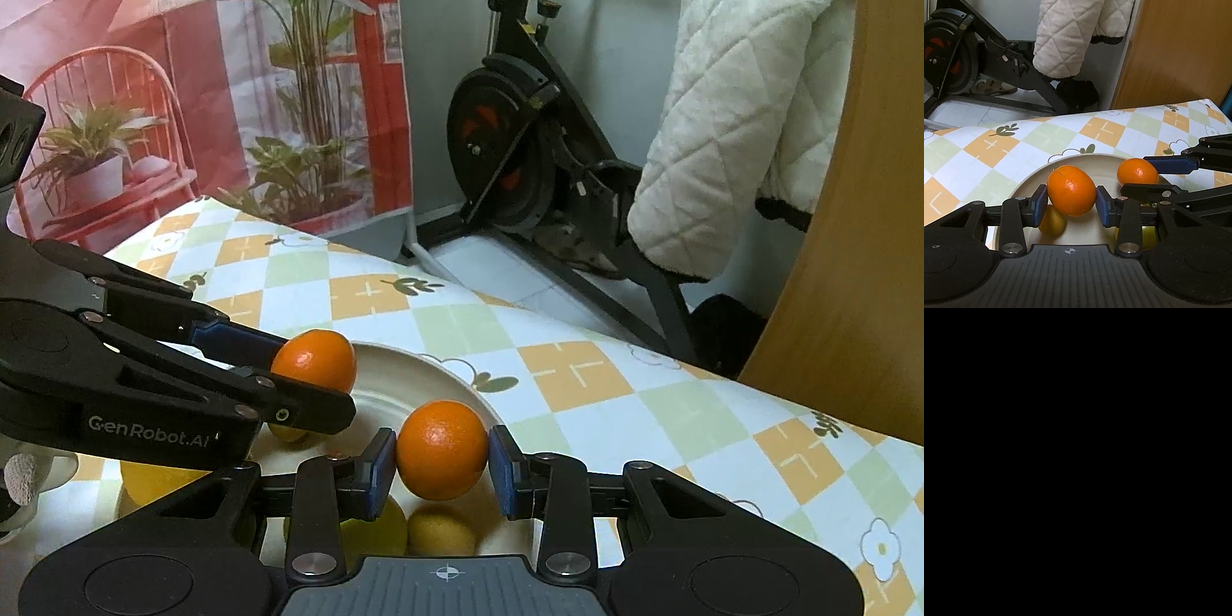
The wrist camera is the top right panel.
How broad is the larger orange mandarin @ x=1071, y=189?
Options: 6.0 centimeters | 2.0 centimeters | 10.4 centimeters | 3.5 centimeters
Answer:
3.5 centimeters
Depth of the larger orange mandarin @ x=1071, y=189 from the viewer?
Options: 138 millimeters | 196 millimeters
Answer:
138 millimeters
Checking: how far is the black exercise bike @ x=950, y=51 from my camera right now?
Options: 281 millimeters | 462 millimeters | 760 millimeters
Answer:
760 millimeters
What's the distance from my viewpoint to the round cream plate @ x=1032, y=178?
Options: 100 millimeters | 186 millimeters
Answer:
186 millimeters
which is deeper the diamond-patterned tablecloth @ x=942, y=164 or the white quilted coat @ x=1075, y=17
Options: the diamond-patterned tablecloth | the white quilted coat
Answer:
the white quilted coat
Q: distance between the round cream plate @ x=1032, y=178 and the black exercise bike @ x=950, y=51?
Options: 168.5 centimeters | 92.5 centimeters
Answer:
92.5 centimeters
